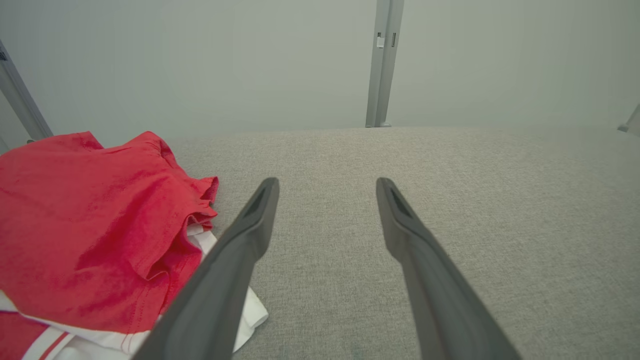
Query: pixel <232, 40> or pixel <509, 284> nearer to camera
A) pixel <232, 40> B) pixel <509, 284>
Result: B
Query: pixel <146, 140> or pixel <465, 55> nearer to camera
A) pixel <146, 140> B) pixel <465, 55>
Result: A
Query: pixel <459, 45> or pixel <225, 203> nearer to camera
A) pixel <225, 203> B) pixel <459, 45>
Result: A
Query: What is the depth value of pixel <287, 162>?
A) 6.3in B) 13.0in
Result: B
